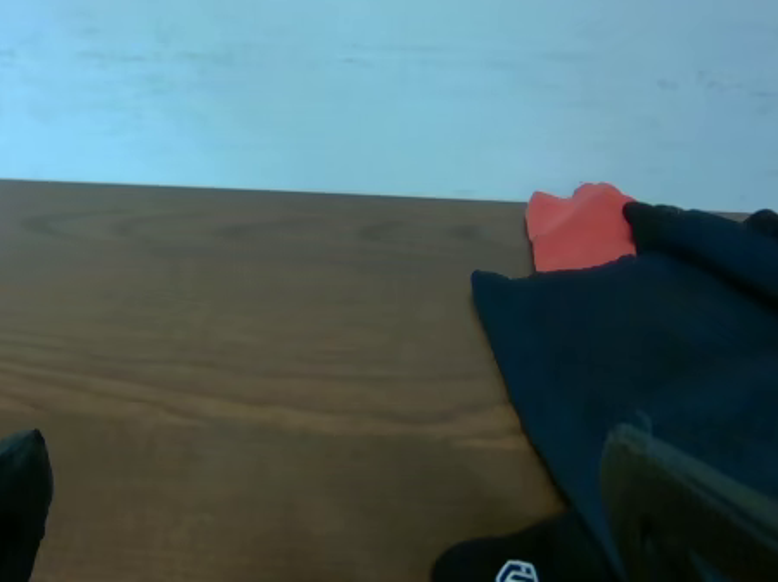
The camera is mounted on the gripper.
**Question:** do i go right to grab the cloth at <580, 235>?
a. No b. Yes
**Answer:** b

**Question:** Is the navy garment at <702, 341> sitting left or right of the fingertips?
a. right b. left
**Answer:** a

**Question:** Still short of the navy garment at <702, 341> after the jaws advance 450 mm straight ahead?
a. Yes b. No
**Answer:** b

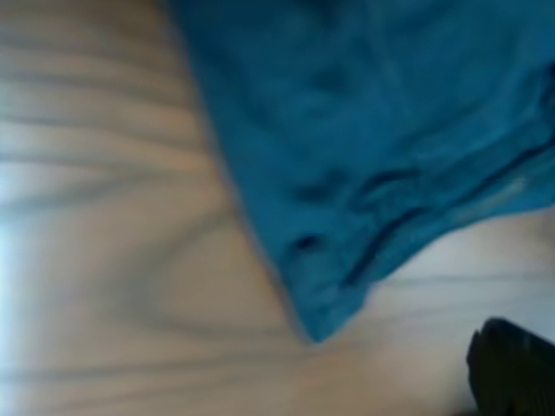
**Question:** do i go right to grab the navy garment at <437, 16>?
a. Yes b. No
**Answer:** a

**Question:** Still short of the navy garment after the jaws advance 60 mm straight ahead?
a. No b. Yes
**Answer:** b

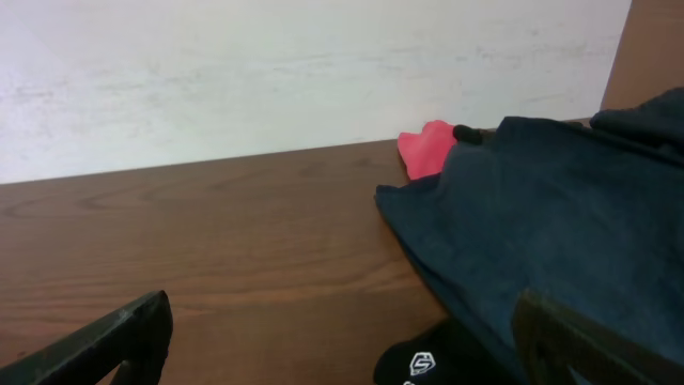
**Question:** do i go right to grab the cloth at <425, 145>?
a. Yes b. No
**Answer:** a

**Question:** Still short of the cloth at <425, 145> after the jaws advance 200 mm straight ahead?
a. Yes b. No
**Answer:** a

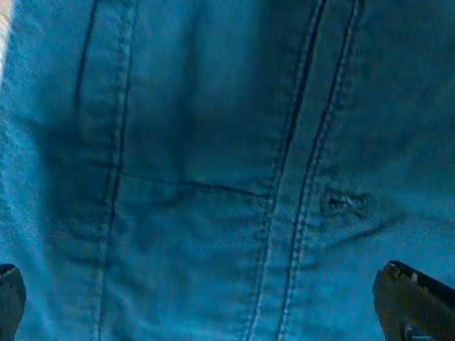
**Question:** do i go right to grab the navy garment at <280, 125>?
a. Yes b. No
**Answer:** a

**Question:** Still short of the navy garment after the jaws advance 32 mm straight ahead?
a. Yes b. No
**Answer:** a

